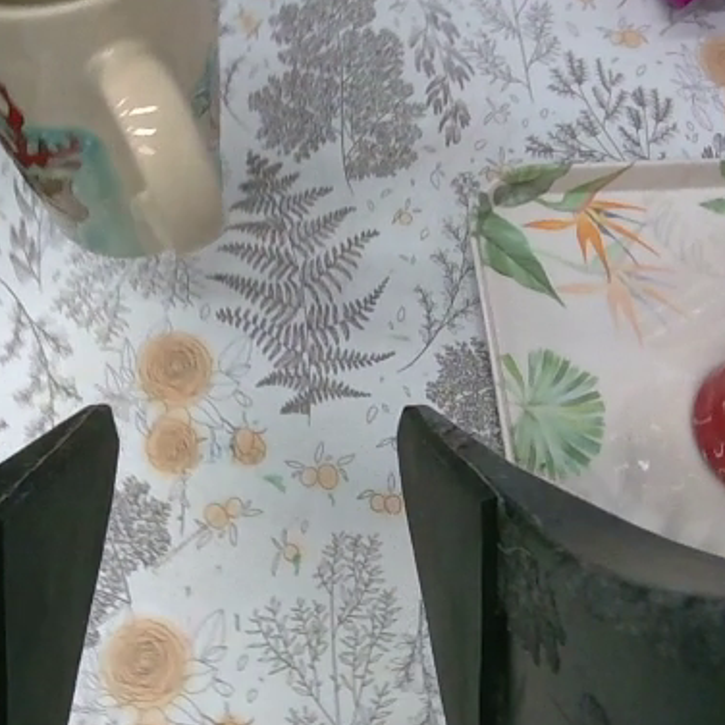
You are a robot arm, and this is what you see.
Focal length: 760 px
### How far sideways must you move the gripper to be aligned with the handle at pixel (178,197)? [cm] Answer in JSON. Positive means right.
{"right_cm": -1.9}

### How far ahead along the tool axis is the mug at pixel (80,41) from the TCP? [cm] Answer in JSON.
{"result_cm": 9.8}

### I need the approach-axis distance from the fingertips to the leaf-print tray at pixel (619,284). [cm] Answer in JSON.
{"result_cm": 21.6}

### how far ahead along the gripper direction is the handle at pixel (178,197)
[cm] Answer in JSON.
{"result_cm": 6.8}

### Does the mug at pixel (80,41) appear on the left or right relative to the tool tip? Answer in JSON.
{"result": "left"}

